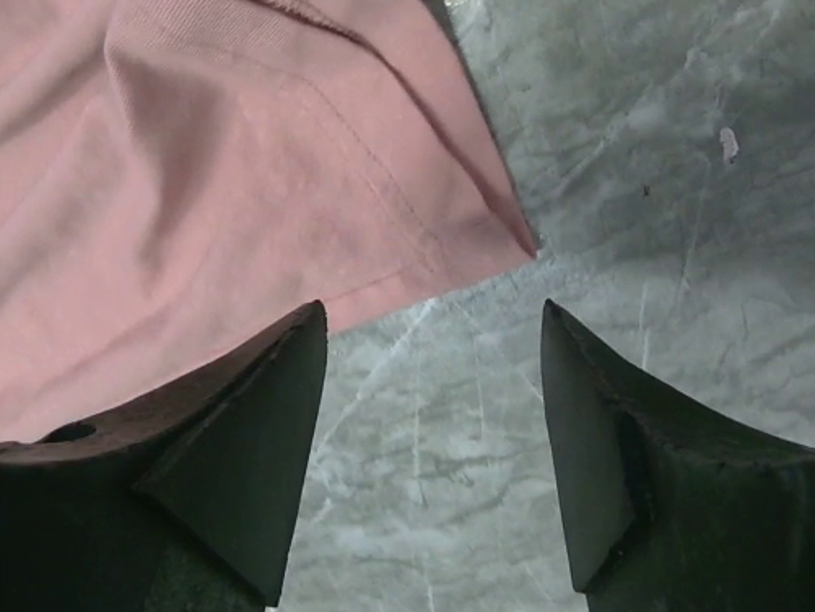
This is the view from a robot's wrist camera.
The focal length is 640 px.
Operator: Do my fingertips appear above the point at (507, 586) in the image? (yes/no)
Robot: Yes.
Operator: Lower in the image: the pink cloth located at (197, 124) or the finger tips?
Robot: The finger tips.
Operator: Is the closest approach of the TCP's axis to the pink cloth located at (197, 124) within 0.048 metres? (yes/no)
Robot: No.
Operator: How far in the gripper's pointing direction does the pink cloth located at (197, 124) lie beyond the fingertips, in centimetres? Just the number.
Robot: 6.0
